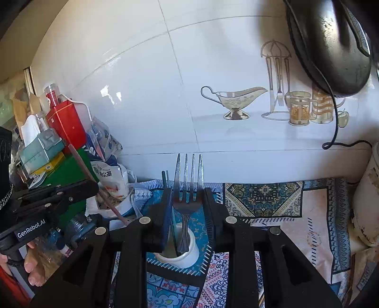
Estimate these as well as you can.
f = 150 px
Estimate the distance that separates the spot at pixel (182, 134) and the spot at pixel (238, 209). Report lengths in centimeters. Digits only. 26.4
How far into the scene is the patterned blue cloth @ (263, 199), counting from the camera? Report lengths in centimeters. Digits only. 35.7
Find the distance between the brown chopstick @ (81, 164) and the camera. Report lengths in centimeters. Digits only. 13.3
